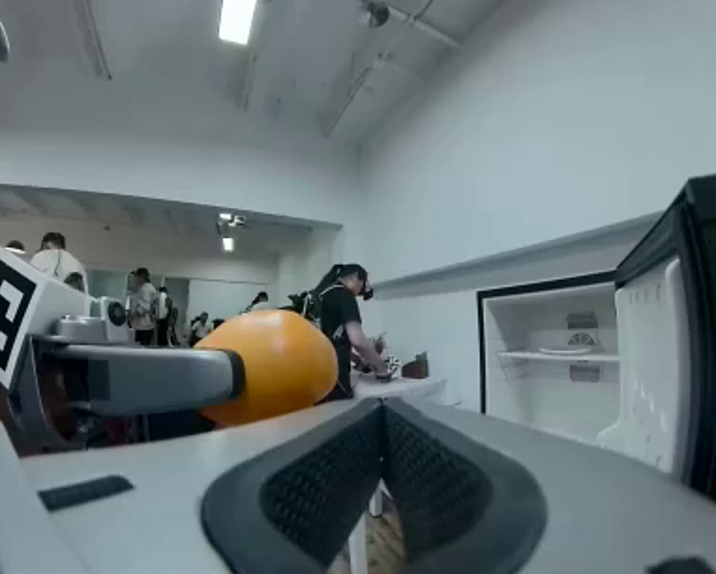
Input: How far away does pixel column 383, row 323 sit from the point where this was shot?
Output: 2.57 meters
Input: What's the distance to pixel column 319, row 361 from the camera position?
Output: 0.15 meters
Input: How far is pixel column 321, row 190 away from pixel column 306, row 60?
Output: 1.23 meters
Input: Which one's nearer, pixel column 132, row 220 or pixel column 306, row 60?
Output: pixel column 306, row 60
Input: What's the depth of pixel column 484, row 392 in this frame?
Output: 0.73 meters
Input: What depth would a depth sensor at the camera report for pixel column 321, row 190?
Output: 2.78 meters
Input: i need the depth for pixel column 253, row 141
Output: 2.51 meters
